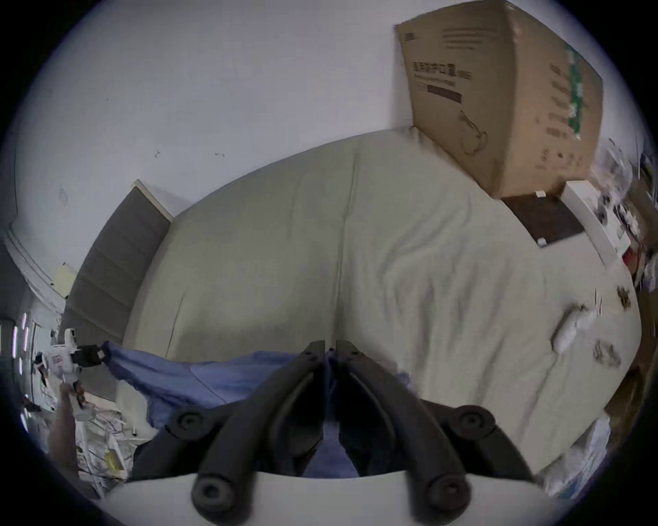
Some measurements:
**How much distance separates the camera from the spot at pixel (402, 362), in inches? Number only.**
9.7

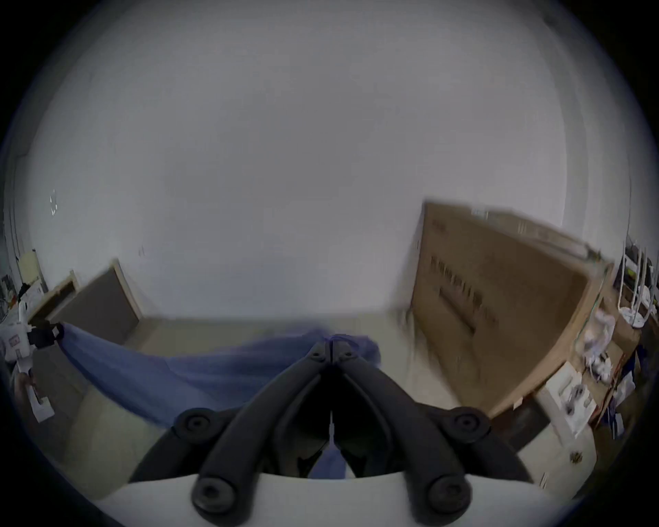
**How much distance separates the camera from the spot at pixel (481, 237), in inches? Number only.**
14.7

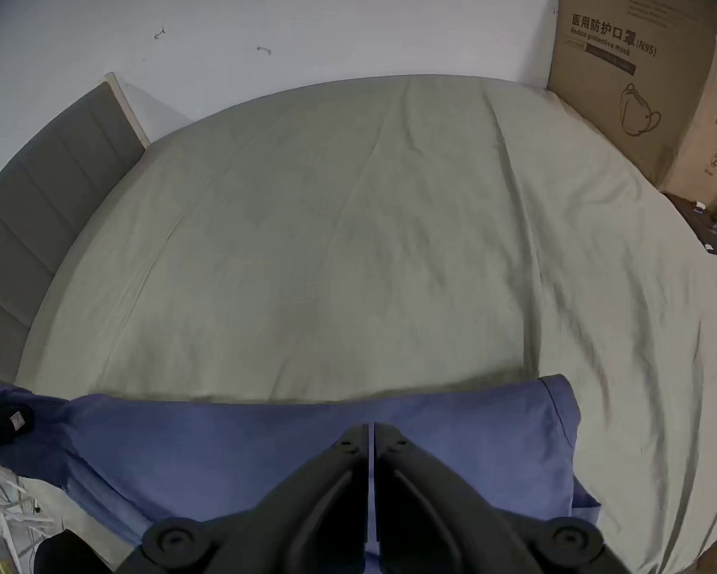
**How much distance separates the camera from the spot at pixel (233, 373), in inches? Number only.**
9.1

